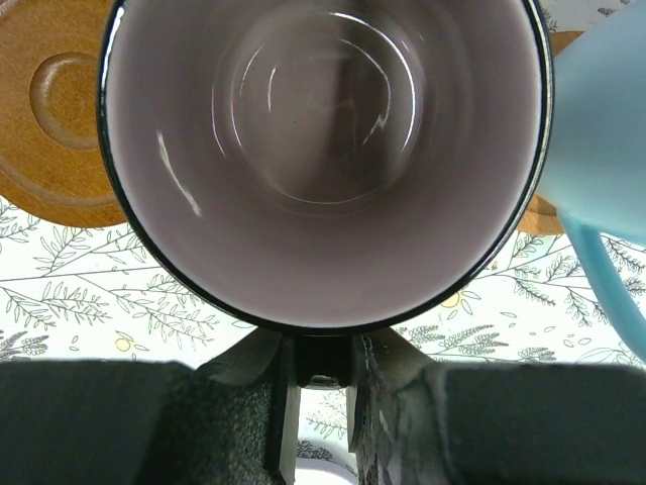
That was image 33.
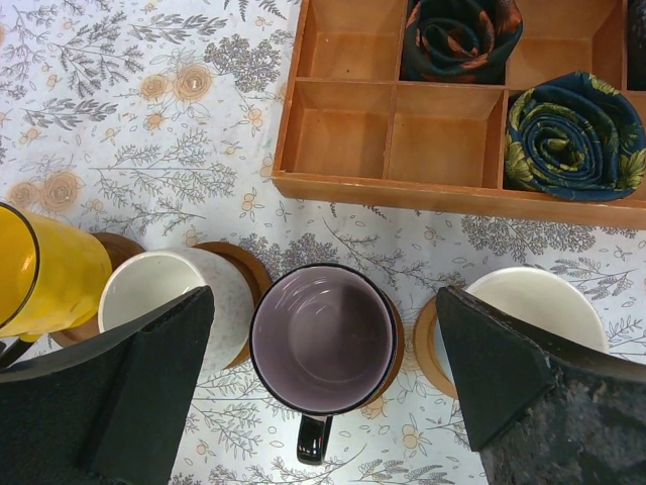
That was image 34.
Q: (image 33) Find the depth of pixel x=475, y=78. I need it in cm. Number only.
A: 9.7
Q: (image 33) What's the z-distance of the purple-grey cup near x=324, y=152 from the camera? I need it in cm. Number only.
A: 15.9
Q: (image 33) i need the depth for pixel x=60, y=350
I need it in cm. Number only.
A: 20.3
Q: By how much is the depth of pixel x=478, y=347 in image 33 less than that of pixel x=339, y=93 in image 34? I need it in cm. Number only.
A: 12.9
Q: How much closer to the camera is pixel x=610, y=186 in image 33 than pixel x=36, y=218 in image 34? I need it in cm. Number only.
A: 15.1
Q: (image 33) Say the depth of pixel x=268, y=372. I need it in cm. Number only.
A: 7.2
